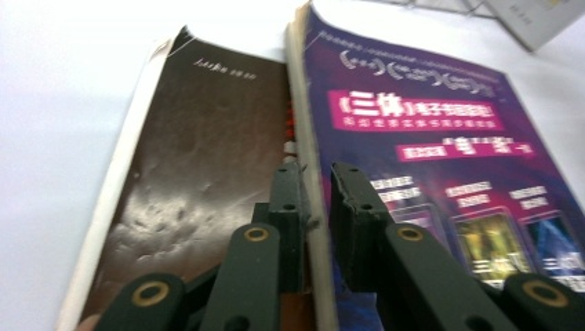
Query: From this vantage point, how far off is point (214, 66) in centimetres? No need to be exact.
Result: 16 cm.
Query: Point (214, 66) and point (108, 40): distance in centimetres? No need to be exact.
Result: 6 cm.
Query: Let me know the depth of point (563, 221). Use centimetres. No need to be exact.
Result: 17 cm.
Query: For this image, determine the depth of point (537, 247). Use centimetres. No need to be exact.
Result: 16 cm.
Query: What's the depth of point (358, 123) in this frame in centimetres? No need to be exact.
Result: 16 cm.
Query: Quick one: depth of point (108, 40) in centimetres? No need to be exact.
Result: 16 cm.
